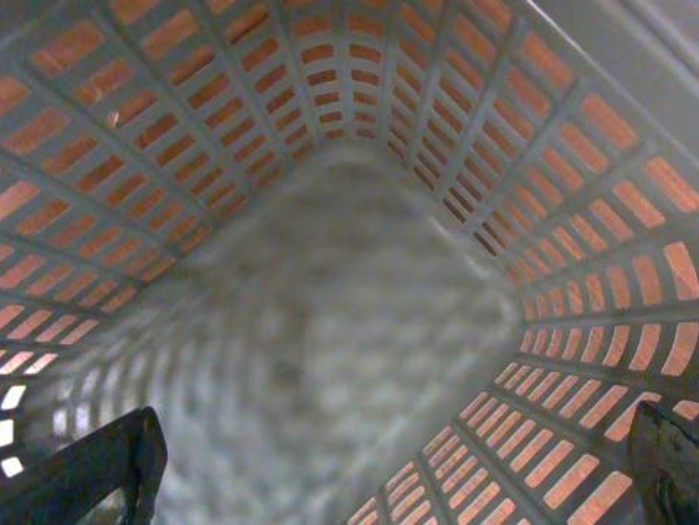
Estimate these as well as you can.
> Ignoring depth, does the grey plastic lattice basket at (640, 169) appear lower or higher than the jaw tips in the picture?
higher
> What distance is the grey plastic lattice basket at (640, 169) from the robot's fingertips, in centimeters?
15.2 centimeters
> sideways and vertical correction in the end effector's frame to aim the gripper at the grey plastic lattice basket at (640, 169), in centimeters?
right: 9.6 centimeters; up: 2.3 centimeters
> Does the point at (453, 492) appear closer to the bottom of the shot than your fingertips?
yes
